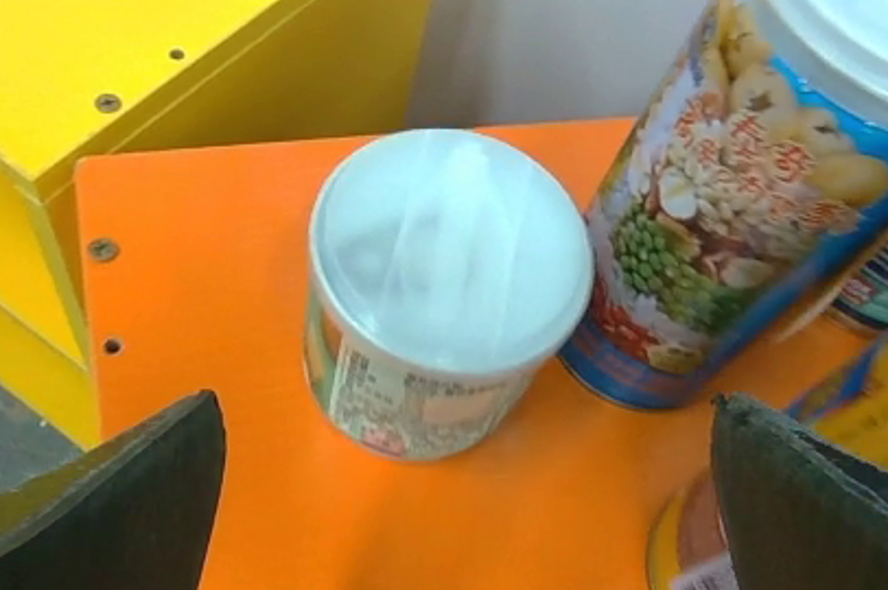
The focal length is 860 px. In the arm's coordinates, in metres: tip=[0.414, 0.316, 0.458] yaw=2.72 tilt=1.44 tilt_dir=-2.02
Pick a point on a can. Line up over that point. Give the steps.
Can: at (875, 38)
Where the gripper would land: (387, 568)
Error right in the picture ≈ 0.064 m
Error up in the picture ≈ 0.060 m
Picture right, in the arm's axes = (cos(yaw), sin(yaw)) = (cos(2.72), sin(2.72)) = (-0.912, 0.409)
Picture up, in the arm's axes = (-sin(yaw), cos(yaw)) = (-0.409, -0.912)
Move = error right × picture right + error up × picture up = 0.064 × (-0.912, 0.409) + 0.060 × (-0.409, -0.912) = (-0.083, -0.029) m
Target = tip + move = (0.414, 0.316) + (-0.083, -0.029) = (0.331, 0.287) m
Distance to move = √((-0.083)² + (-0.029)²) = 0.088 m
Lined up to begin with (within 0.02 m)? 0.088 ≥ 0.02, so no
